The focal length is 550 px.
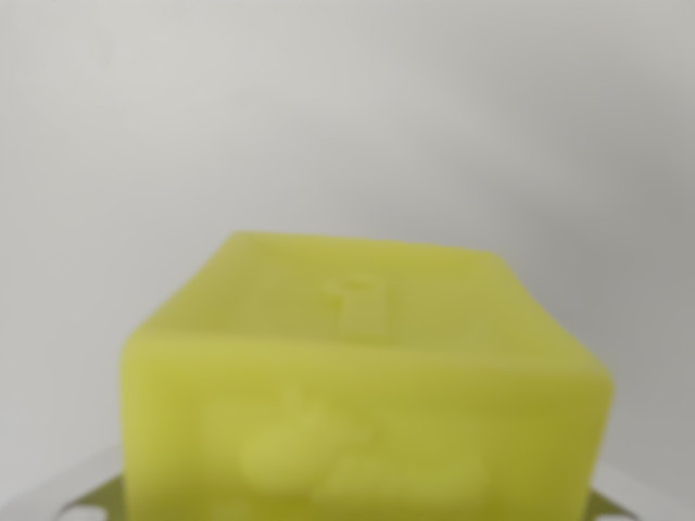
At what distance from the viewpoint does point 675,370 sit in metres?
0.340

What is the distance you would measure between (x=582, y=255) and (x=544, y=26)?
0.130m

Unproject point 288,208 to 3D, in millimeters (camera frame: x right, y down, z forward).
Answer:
(-40, -32, 325)

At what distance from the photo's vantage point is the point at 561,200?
0.317 metres

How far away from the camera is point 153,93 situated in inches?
12.28

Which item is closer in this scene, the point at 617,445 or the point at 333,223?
the point at 333,223

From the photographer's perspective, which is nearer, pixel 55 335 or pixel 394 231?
pixel 394 231

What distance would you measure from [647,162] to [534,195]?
6.3 centimetres

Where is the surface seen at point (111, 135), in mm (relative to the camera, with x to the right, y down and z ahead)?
(-141, -73, 319)

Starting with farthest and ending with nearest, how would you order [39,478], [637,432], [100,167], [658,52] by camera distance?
[39,478] → [637,432] → [100,167] → [658,52]

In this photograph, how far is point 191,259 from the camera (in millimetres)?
336

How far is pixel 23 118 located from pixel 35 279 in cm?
9.7

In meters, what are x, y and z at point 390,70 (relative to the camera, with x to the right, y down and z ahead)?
(0.019, -0.106, 0.303)

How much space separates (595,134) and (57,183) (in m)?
0.311

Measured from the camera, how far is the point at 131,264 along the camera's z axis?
1.109ft

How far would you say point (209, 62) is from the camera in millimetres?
306

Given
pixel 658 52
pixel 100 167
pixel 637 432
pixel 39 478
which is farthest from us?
pixel 39 478

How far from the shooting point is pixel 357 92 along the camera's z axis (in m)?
0.307

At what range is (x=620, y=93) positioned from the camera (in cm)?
30.2

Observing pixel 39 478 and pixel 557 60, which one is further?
pixel 39 478

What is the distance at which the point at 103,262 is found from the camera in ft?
1.110

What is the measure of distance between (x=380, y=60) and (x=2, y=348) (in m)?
0.297

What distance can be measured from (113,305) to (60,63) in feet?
0.471
